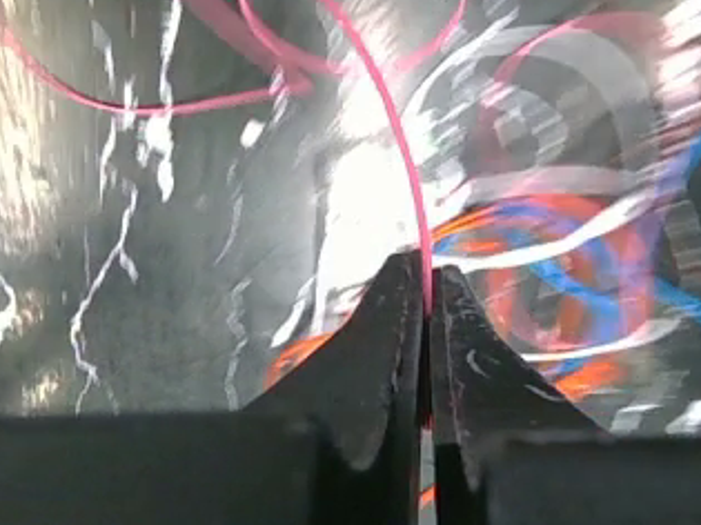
Input: Please report the distance between the lens and the surface at (272, 256). (Unit: centimetres)
Output: 31.3
Input: Is the camera more than 10 cm away from the surface at (230, 112)? Reply YES or NO.
Output: YES.
Input: How far away from the viewer does the surface at (666, 401) sit? (Unit: centimetres)
Output: 35.2
Input: what is distance between the surface at (559, 170) and the surface at (272, 256)
(Unit: centimetres)
Output: 10.8
Input: the depth at the surface at (232, 305)? (Unit: centimetres)
Output: 31.8
